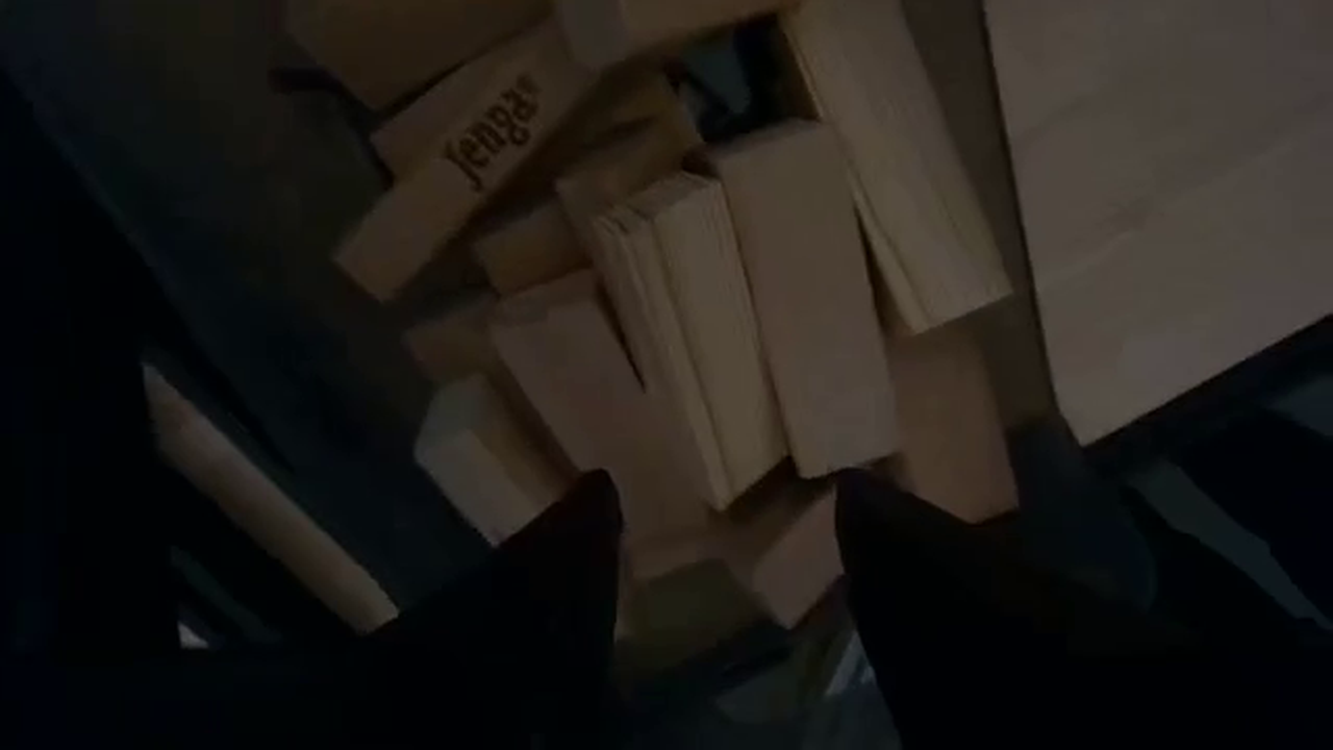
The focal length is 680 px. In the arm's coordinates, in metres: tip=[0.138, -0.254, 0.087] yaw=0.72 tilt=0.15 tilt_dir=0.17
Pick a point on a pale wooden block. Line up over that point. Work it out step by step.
Pale wooden block: at (780, 169)
Spot straight below the gripper: (701, 409)
Error right in the picture: about 0.013 m
Error up in the picture: about 0.047 m
Picture right, in the arm's axes = (cos(yaw), sin(yaw)) = (cos(0.72), sin(0.72)) = (0.752, 0.659)
Picture up, in the arm's axes = (-sin(yaw), cos(yaw)) = (-0.659, 0.752)
Move = error right * picture right + error up * picture up = 0.013 * (0.752, 0.659) + 0.047 * (-0.659, 0.752) = (-0.021, 0.044) m
Target = tip + move = (0.138, -0.254) + (-0.021, 0.044) = (0.117, -0.210) m
Distance to move = sqrt((-0.021)^2 + 0.044^2) = 0.049 m
Lined up already (within 0.02 m)? 0.049 >= 0.02, so no
